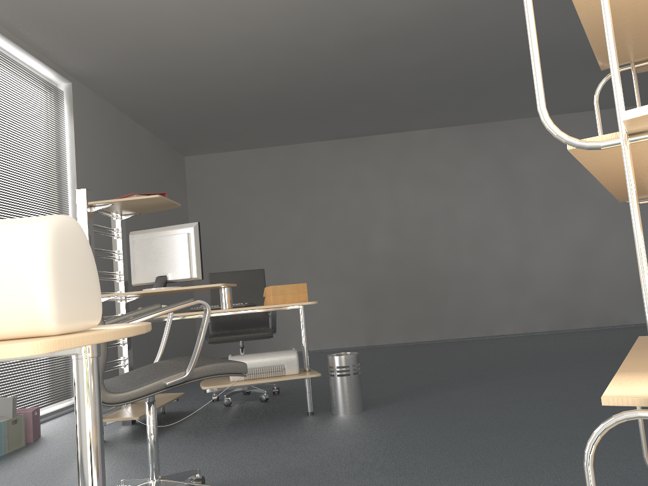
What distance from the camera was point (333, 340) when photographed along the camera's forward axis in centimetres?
784

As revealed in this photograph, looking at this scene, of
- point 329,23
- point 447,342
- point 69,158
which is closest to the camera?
point 329,23

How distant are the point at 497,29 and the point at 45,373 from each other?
4825 mm

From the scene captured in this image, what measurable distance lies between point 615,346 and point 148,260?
15.2 ft

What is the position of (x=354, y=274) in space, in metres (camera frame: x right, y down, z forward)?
(0.43, 0.44, 7.89)

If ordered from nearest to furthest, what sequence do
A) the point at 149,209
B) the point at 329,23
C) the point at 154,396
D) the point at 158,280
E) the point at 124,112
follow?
the point at 154,396 < the point at 158,280 < the point at 149,209 < the point at 329,23 < the point at 124,112

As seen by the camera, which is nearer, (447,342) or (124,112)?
(124,112)

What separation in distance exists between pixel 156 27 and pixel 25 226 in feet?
13.9

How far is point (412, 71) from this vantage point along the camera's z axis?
5.81 meters

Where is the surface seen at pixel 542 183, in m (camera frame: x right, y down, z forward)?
(3.02, -0.83, 7.77)

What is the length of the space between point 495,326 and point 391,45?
424 centimetres

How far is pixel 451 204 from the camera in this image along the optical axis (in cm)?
786

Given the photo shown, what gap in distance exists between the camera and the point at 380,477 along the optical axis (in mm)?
2293

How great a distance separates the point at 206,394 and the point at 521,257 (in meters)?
4.81

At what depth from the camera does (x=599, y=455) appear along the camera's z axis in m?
2.33

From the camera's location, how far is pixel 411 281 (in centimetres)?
781

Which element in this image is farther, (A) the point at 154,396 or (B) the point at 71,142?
(B) the point at 71,142

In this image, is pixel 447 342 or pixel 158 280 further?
pixel 447 342

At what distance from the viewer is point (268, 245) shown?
8.05 metres

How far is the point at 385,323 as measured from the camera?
25.6 ft

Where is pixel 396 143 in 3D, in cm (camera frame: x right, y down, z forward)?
(103, -142, 800)

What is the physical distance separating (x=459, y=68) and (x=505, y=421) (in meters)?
3.98

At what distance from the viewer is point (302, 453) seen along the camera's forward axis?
2.75 meters
